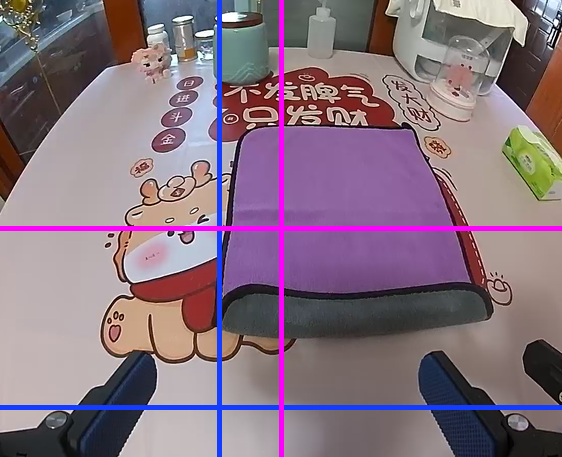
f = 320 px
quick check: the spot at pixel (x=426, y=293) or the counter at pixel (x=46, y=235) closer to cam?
The spot at pixel (x=426, y=293)

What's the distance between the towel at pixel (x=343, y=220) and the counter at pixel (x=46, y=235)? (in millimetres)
404 mm

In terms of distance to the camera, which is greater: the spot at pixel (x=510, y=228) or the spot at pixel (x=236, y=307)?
The spot at pixel (x=510, y=228)

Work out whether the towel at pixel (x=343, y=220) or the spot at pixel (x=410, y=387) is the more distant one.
The towel at pixel (x=343, y=220)

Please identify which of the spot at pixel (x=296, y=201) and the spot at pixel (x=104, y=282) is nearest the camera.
The spot at pixel (x=104, y=282)

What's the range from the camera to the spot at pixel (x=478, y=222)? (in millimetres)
382 mm

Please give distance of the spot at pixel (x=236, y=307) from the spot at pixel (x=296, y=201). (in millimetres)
160 mm

